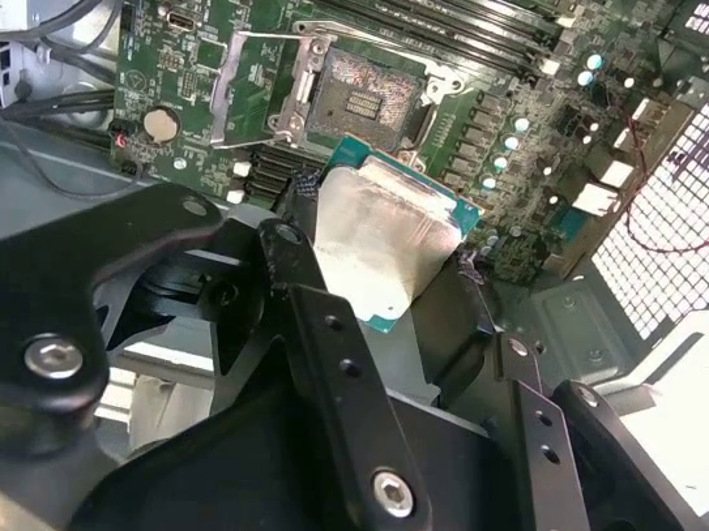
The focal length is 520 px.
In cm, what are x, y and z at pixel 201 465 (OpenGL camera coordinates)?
(-1.8, -2.4, -6.1)

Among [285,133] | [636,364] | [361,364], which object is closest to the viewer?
[361,364]

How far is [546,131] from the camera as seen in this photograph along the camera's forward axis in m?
0.32

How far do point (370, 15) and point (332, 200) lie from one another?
18.4 cm

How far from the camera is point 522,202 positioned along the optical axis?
0.35 meters

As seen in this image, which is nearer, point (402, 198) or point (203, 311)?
point (203, 311)

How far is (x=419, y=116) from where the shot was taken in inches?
12.26

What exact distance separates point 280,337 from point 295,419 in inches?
0.66

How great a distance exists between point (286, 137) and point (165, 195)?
22.5 cm

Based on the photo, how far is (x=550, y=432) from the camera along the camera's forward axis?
89mm

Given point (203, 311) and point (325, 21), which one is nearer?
point (203, 311)

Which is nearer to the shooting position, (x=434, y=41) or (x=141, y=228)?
(x=141, y=228)

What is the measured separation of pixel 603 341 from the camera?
281 millimetres

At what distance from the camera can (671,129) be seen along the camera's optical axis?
0.941 feet

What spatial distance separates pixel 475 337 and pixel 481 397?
0.02 m

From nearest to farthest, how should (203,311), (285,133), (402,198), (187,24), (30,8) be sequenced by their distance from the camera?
(203,311), (402,198), (30,8), (187,24), (285,133)

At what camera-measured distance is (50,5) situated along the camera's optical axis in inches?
11.31

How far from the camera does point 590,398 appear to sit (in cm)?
11.3

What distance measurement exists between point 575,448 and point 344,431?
6.4 cm

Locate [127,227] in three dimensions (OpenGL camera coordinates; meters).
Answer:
(-0.039, 0.006, -0.087)

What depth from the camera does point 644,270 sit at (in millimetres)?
282

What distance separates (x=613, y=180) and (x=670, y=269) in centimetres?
6.7

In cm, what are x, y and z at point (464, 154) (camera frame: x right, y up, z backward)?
(6.8, 6.9, -32.5)
